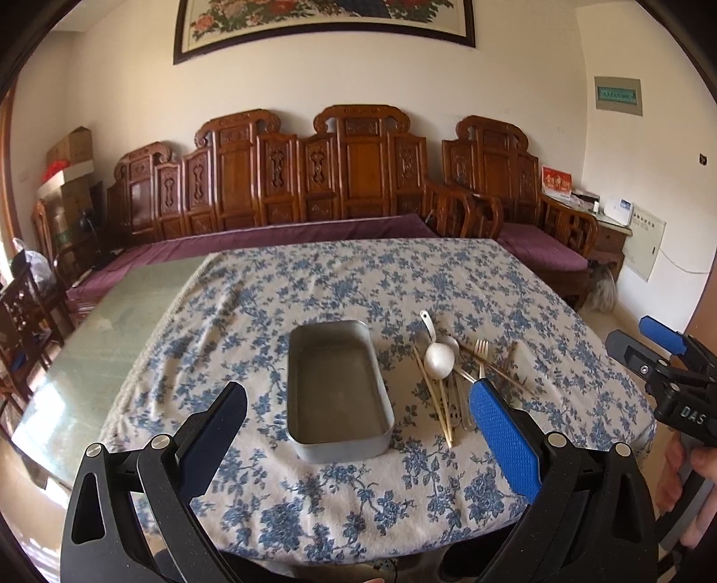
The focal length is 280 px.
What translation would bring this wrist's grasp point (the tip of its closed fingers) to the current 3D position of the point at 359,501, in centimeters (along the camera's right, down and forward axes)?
(0.1, 18.4, 12.1)

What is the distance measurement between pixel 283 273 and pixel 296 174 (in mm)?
907

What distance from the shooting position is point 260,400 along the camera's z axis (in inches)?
14.50

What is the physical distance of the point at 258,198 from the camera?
135.5cm

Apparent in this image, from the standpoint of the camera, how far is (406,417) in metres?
0.347

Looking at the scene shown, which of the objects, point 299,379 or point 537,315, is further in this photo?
point 537,315

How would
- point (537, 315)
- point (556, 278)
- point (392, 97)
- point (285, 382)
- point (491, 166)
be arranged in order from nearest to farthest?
point (285, 382) → point (537, 315) → point (556, 278) → point (392, 97) → point (491, 166)

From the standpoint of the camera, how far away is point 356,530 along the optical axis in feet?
0.719

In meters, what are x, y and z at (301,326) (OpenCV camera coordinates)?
(-0.090, 0.034, 0.427)

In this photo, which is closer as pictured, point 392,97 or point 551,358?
point 551,358

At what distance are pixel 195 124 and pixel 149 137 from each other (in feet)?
1.178

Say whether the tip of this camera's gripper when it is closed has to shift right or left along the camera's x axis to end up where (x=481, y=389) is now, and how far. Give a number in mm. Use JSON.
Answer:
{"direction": "right", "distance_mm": 53}

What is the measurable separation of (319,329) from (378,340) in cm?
10.8

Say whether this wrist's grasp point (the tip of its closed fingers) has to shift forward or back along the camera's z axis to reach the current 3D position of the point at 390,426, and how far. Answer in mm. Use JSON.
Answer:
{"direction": "forward", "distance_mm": 154}

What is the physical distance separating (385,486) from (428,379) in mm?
183

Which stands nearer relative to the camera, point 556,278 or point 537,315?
point 537,315

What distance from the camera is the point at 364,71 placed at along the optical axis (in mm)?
1115

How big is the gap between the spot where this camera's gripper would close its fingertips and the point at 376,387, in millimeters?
270

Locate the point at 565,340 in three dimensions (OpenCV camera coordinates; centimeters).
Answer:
(43.4, 7.3, 45.4)

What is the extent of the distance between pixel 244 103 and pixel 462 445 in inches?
68.51

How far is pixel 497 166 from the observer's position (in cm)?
136.4

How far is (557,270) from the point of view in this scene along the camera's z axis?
1.011 metres

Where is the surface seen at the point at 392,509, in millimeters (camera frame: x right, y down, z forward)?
(37, 223, 241)

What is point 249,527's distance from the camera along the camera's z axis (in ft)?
0.701

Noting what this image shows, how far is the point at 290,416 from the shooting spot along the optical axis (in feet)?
1.004

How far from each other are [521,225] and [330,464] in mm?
1643

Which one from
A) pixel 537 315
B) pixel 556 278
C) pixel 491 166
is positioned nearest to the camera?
pixel 537 315
